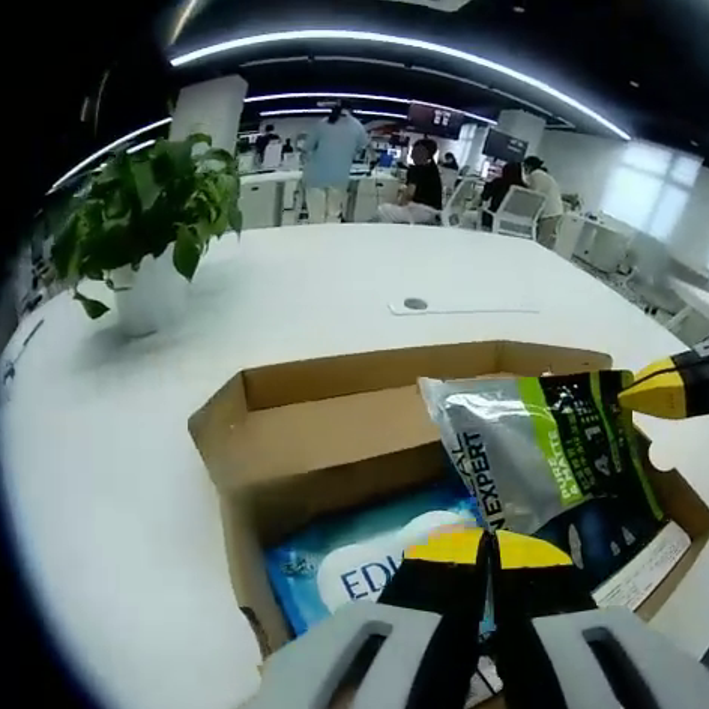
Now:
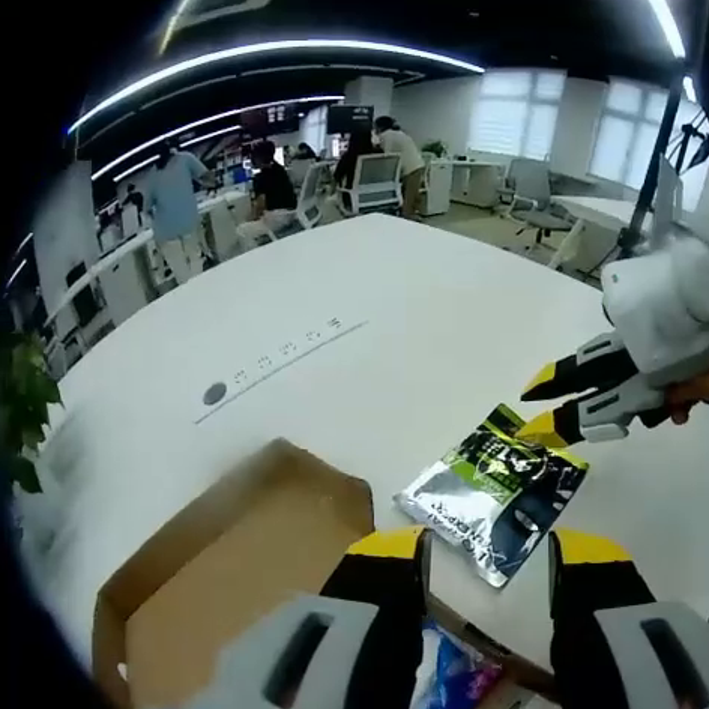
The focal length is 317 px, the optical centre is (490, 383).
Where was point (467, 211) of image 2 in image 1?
[585, 269]
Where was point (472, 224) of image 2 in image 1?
hidden
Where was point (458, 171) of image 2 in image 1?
[586, 229]
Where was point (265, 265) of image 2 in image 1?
[443, 241]
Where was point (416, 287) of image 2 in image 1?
[574, 304]
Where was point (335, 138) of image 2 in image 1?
[487, 160]
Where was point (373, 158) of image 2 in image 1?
[523, 191]
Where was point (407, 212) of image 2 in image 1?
hidden
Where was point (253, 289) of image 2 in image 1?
[436, 253]
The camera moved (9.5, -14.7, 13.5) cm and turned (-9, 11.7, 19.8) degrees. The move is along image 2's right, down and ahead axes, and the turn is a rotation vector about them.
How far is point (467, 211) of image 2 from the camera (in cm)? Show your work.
In image 1: (585, 269)
Lens distortion: too large to triangulate
Depth ≈ 376.6 cm
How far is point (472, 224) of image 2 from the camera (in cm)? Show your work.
In image 1: hidden, so can't triangulate
Depth ≈ 327.7 cm
